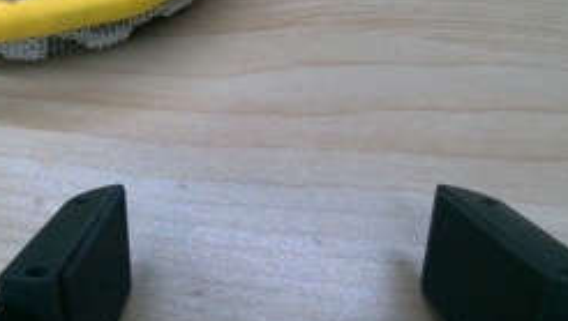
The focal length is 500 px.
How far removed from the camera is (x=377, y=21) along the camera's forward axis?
0.15 m

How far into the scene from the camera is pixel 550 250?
2.85 inches

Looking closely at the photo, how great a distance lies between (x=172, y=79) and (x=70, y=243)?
0.07m

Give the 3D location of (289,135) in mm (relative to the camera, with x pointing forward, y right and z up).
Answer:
(127, 1, 6)

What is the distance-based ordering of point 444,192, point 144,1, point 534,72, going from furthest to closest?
point 534,72 → point 144,1 → point 444,192

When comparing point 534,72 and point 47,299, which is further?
point 534,72

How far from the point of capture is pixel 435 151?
128mm

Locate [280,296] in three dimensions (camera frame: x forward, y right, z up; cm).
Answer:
(10.4, -0.1, -2.9)

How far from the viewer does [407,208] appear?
11.8 centimetres

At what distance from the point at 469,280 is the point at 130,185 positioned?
7.5cm

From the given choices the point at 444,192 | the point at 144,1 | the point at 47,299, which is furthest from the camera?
the point at 144,1

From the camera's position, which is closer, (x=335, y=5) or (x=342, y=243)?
(x=342, y=243)

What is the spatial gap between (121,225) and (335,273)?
0.154ft

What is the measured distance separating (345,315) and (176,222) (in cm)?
4.2

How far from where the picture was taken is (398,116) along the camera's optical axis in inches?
5.25

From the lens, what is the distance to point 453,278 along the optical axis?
8.6 cm

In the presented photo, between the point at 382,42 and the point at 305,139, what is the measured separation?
4.1 cm

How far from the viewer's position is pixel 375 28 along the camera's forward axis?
150 millimetres

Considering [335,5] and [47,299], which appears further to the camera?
[335,5]

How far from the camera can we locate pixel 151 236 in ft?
0.36

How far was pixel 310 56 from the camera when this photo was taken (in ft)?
0.47

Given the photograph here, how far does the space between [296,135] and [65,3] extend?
0.203 feet

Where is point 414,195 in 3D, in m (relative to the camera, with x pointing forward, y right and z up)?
(0.121, 0.030, -0.008)
